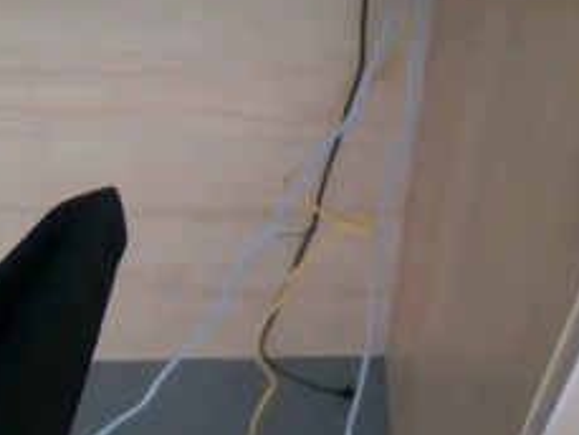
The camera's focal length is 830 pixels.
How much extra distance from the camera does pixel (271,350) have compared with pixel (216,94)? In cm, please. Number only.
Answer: 32.2
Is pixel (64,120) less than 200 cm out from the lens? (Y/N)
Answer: Y
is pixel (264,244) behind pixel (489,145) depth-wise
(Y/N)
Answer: Y
